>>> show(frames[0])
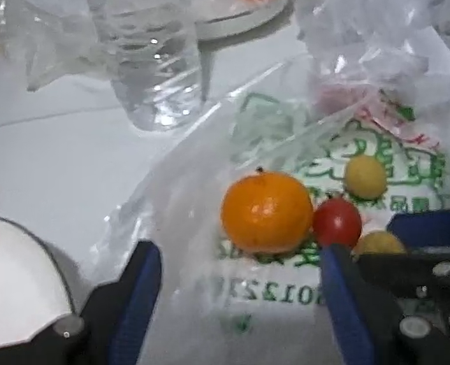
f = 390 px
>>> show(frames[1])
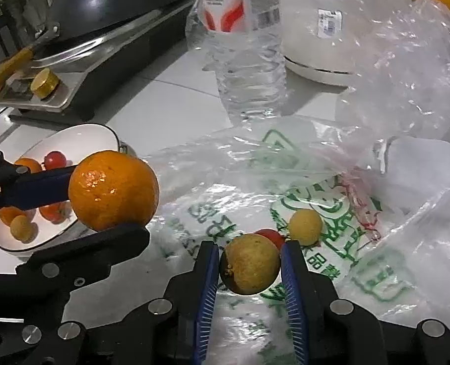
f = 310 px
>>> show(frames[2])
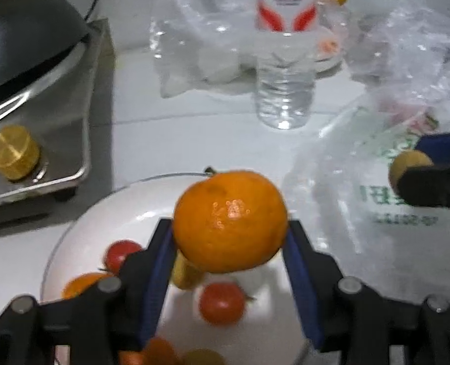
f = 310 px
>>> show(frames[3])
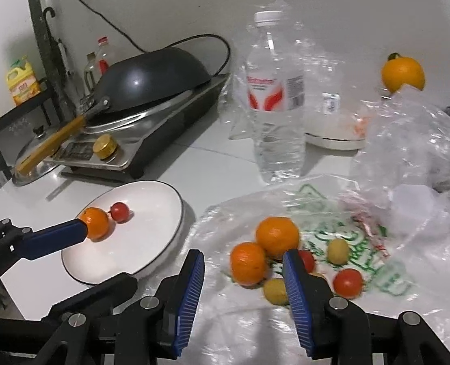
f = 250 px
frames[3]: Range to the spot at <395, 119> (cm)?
about 20.5 centimeters
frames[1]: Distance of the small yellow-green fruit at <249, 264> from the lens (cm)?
about 11.6 centimeters
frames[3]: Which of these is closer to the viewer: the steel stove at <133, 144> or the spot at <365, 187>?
the spot at <365, 187>
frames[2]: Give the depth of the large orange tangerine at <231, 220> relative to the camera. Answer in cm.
about 10.0 centimeters
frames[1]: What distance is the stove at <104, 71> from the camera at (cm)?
about 37.9 centimeters
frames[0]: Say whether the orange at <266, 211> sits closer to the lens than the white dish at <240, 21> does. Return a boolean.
true
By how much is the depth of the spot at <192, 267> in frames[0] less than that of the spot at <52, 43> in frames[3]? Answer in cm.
62.8 centimeters
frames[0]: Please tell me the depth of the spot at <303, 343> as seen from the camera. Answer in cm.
about 16.7 centimeters
